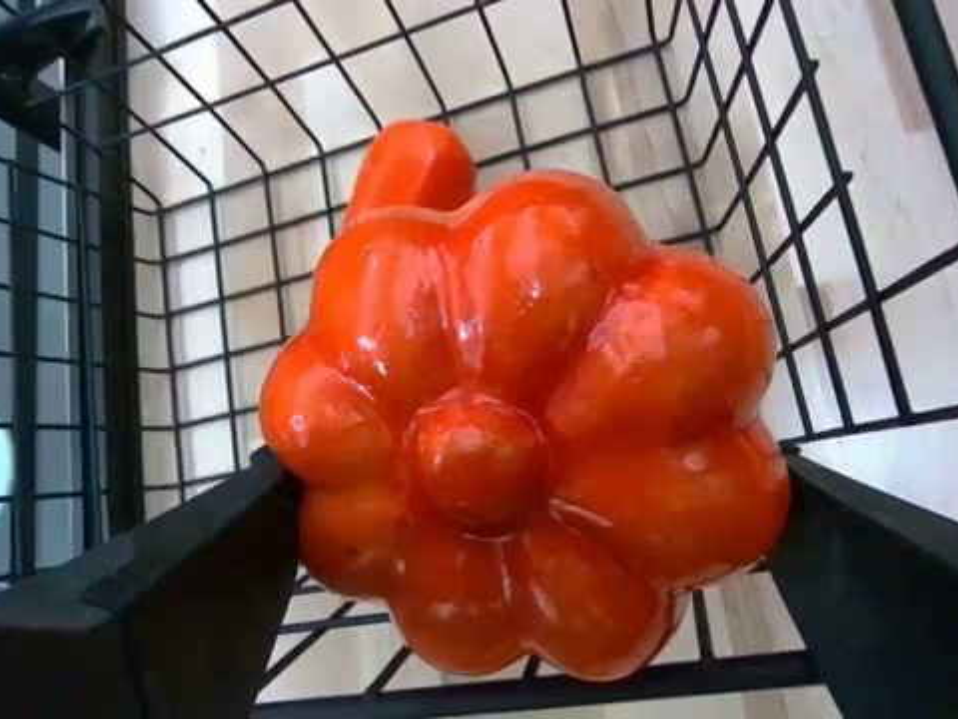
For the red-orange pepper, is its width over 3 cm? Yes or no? yes
